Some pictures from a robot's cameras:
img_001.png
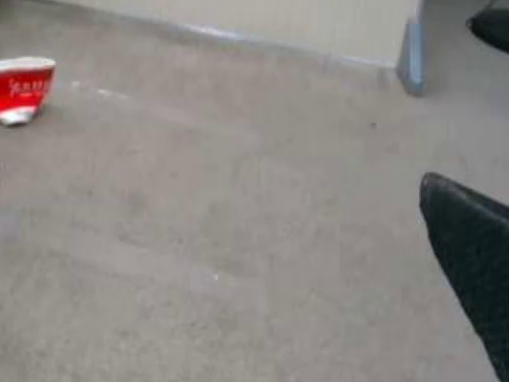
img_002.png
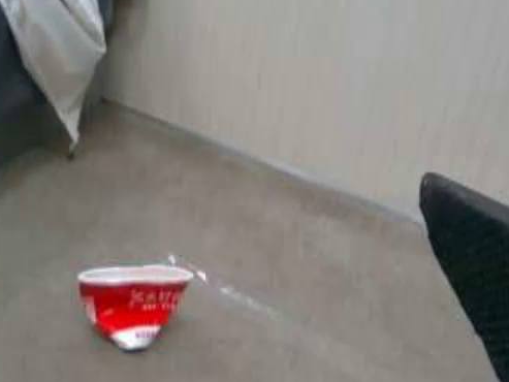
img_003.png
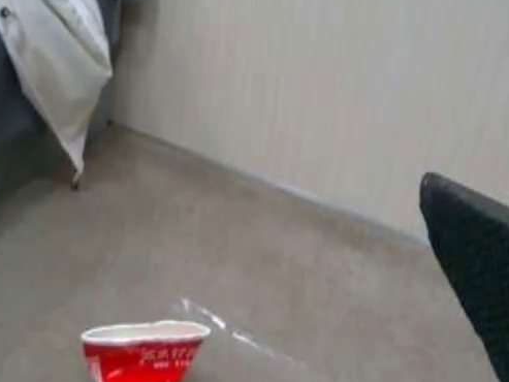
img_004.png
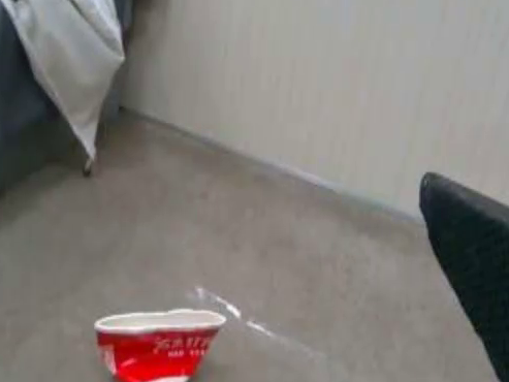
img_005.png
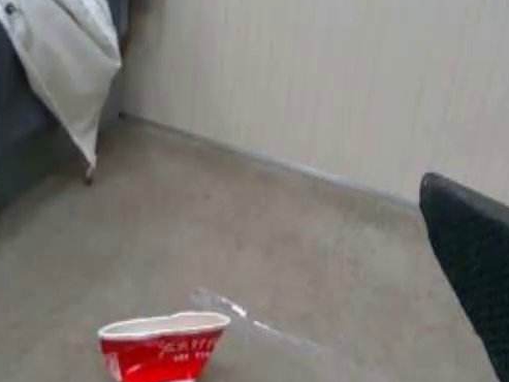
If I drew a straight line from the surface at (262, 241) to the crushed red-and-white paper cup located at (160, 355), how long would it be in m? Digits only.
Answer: 0.348
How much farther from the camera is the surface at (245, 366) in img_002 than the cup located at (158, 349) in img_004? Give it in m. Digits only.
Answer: 0.121
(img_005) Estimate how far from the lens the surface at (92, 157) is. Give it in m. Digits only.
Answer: 0.942
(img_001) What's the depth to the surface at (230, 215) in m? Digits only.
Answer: 0.772
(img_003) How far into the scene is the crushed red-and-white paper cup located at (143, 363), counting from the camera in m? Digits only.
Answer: 0.608
